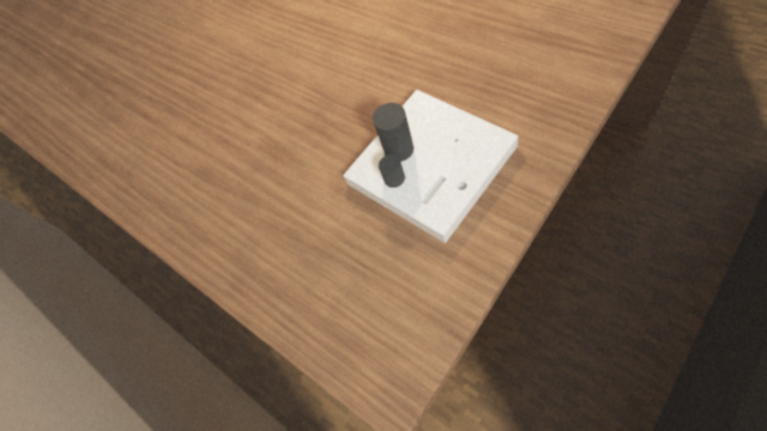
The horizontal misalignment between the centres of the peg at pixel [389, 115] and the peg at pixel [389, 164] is 2 inches.
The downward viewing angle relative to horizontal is 60 degrees.
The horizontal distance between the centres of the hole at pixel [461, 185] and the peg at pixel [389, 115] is 4 inches.
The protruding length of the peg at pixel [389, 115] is 3 inches.
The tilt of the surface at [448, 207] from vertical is 90 degrees.
